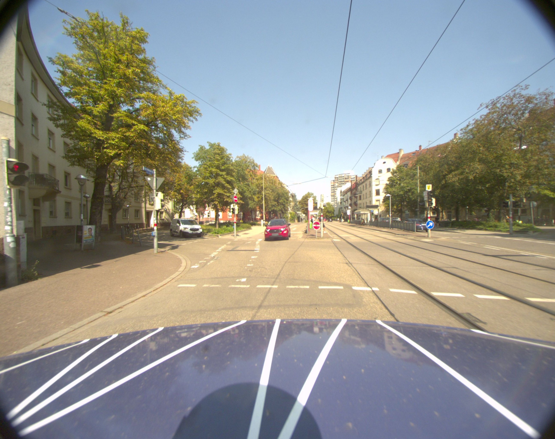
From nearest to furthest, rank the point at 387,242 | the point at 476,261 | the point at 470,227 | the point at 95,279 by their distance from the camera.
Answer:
the point at 95,279 < the point at 476,261 < the point at 387,242 < the point at 470,227

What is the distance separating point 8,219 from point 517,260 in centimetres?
1521

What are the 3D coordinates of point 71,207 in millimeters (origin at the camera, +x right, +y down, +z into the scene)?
(-21954, -1507, 20619)

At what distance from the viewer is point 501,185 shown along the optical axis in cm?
2028

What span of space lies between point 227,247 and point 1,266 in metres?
8.51

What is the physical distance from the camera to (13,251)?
14.7 feet

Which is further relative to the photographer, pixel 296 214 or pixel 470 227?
pixel 296 214

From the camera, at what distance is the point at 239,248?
1145cm

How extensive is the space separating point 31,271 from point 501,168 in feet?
100

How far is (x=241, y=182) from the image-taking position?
3619cm

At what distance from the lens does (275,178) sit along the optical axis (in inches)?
2700

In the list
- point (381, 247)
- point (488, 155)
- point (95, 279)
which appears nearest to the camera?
point (95, 279)

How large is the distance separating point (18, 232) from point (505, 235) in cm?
2826

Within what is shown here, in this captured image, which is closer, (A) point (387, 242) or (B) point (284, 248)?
(B) point (284, 248)

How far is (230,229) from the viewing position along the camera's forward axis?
69.8 ft

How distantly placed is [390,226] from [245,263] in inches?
833

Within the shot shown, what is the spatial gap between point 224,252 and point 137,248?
18.9 ft

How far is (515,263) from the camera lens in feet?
22.2

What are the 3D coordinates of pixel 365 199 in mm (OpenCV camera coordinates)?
(32527, -8100, 72886)

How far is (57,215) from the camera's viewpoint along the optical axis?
18033 millimetres

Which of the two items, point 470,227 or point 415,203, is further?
point 415,203

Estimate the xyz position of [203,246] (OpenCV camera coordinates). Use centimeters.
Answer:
(-493, 162, 1283)

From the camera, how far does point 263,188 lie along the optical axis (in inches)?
1728
